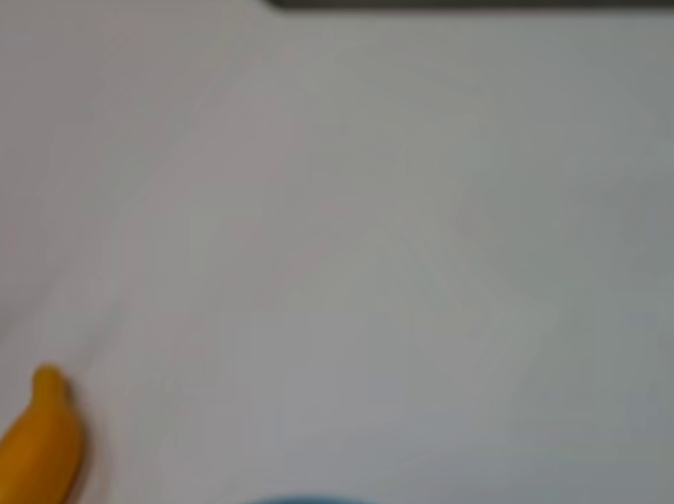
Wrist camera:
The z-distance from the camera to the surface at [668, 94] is 15.5 inches.
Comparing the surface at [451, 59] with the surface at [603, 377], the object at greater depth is the surface at [451, 59].
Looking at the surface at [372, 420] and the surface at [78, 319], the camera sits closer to the surface at [372, 420].
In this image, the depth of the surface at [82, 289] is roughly 17.9 inches.
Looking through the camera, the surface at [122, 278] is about 17.7 inches away.
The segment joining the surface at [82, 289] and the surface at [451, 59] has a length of 8.7 inches.
